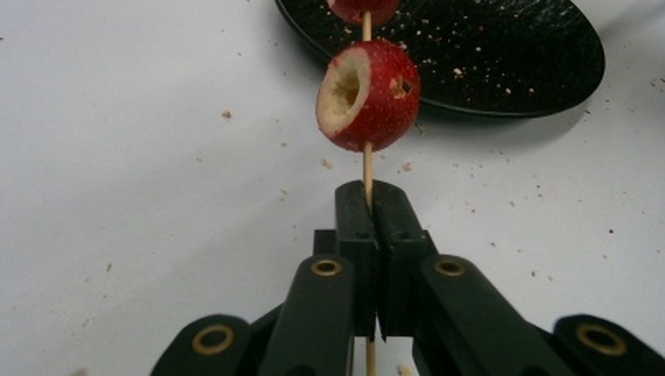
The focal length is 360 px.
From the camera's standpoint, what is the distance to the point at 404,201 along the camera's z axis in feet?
0.296

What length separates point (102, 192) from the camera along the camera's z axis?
138 mm

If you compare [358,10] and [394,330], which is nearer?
[394,330]

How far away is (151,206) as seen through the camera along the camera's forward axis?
5.43 inches

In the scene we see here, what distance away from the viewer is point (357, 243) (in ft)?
0.251

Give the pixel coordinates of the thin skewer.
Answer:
(368,161)

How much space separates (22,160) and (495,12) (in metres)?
0.287

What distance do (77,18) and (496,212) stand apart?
0.242 m

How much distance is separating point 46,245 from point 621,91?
12.81 inches

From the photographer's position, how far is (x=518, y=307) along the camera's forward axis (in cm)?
13.7

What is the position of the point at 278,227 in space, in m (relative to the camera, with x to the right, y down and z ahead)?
(-0.022, 0.016, 0.141)

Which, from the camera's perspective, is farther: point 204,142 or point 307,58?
point 307,58

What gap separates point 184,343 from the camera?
5.5 centimetres

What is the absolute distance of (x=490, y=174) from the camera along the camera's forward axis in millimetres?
175

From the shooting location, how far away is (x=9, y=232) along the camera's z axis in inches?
4.88

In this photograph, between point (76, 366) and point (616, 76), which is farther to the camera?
point (616, 76)

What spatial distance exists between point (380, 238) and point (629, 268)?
0.141 m

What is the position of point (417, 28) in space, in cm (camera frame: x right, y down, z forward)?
(5.4, -10.1, 22.6)
